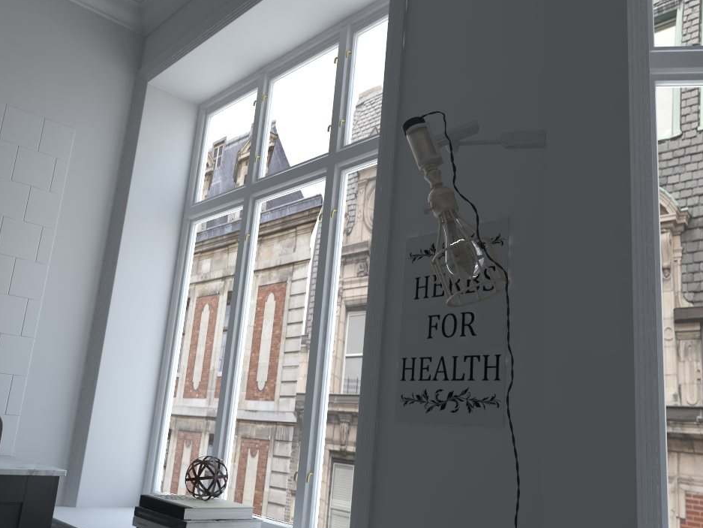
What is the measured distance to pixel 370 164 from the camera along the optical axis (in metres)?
2.44

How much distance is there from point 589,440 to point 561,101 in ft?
1.85

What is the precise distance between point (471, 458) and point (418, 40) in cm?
113

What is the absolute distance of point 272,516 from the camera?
2402 mm

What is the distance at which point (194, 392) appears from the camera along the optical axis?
300 cm

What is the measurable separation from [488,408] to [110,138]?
2.54 meters

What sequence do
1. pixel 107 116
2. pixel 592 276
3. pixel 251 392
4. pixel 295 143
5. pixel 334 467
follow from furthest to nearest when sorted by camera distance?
pixel 107 116 → pixel 295 143 → pixel 251 392 → pixel 334 467 → pixel 592 276

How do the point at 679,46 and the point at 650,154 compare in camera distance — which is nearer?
the point at 650,154

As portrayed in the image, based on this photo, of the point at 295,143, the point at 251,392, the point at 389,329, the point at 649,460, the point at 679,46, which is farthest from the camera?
the point at 295,143

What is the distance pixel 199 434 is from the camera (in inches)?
114

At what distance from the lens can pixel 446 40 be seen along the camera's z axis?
1.78 meters

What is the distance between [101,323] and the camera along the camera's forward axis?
306 centimetres

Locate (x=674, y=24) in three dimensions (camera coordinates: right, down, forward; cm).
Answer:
(88, -65, 182)

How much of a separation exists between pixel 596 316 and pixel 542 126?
59 centimetres

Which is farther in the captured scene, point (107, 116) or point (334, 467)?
point (107, 116)

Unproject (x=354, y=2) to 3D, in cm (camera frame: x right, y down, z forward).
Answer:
(1, -102, 261)

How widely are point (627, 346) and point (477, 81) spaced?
88 cm

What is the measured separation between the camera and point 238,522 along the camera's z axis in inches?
83.7

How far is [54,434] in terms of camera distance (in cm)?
291

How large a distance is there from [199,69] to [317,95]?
28.9 inches

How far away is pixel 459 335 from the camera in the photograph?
1520 millimetres

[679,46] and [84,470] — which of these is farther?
[84,470]

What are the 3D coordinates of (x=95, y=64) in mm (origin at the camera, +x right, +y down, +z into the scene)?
(-1257, -977, 3270)
